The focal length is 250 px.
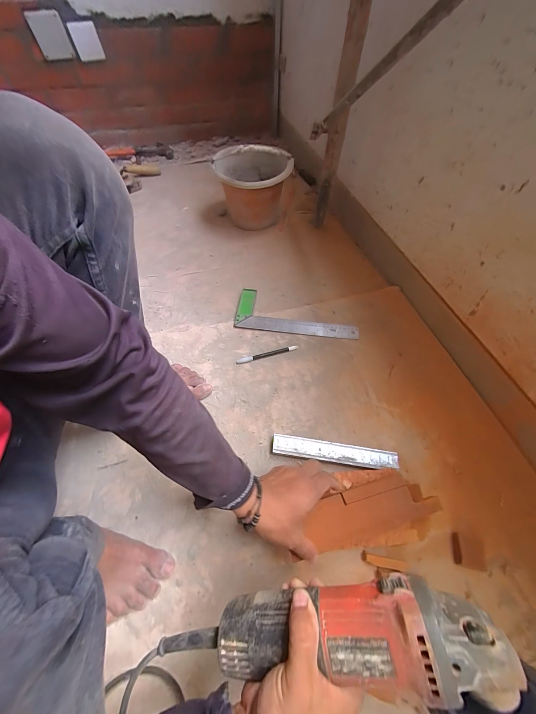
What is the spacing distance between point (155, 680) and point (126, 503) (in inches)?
8.73

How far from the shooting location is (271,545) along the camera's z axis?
0.400 m

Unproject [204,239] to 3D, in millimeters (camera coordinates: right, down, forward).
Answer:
(-209, -386, 827)

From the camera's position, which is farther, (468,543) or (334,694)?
(468,543)

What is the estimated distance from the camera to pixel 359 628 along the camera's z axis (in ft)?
0.693

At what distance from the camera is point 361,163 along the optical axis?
0.728m

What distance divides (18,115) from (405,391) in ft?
2.106

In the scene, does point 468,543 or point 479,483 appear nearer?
point 468,543

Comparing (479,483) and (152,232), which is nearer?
(479,483)

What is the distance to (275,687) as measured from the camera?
19.5 centimetres

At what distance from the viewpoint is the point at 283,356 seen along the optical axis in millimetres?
582

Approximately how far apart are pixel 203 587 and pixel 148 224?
979 millimetres

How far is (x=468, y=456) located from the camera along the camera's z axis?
46.6 cm

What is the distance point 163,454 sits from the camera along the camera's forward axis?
270mm

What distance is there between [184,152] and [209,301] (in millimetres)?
931

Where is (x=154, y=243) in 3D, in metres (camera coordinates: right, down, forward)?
(-0.365, -0.364, 0.810)

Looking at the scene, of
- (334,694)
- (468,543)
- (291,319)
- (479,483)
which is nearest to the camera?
(334,694)

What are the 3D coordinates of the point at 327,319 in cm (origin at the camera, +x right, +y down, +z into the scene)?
(15.0, -9.5, 63.6)

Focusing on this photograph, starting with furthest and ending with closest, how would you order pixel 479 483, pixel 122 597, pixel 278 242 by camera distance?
pixel 278 242, pixel 479 483, pixel 122 597

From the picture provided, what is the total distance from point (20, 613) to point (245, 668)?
20.6 centimetres

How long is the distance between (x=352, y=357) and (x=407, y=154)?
46.6 centimetres

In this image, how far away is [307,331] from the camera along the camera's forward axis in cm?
61.5

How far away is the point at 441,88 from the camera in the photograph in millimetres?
479
